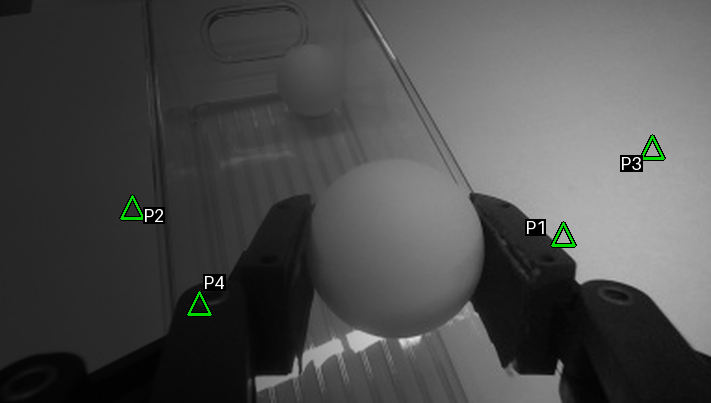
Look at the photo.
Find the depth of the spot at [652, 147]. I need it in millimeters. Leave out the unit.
255

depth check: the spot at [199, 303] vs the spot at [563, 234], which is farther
spot at [563, 234]

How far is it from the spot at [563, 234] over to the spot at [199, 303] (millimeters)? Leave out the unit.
199

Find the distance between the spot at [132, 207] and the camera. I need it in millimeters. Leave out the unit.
204

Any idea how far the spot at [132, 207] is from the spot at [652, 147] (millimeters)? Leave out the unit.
309

